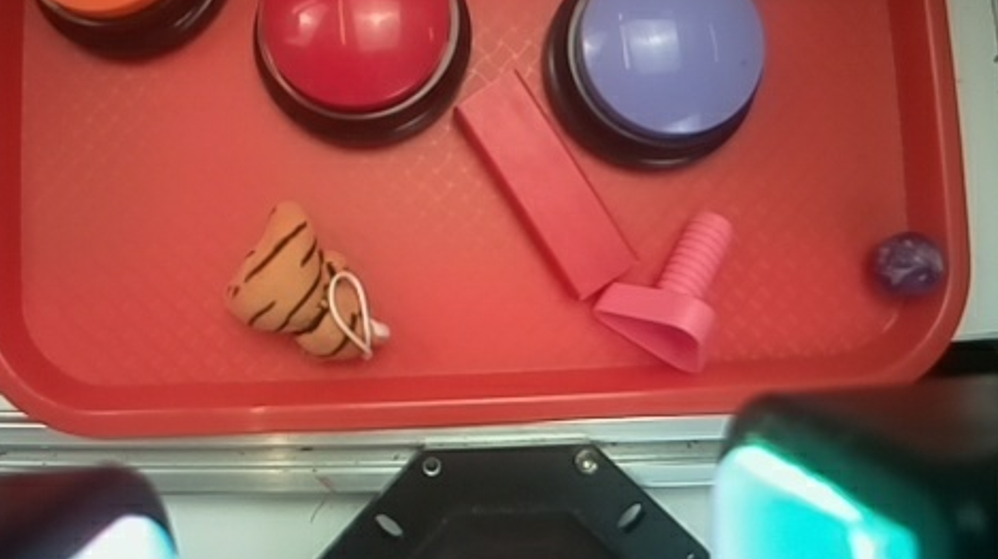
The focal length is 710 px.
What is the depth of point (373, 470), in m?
0.298
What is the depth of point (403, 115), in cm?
28.9
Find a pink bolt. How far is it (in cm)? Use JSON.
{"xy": [669, 317], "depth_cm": 25.5}
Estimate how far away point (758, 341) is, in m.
0.294
